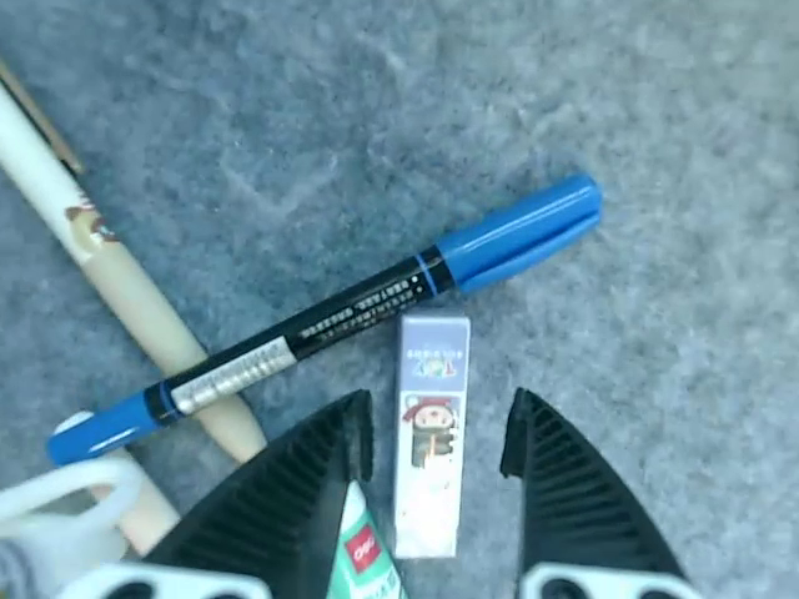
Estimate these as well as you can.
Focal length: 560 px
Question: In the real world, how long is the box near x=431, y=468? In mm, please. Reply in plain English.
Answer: The estimate for the length of the box near x=431, y=468 is 61 millimetres.

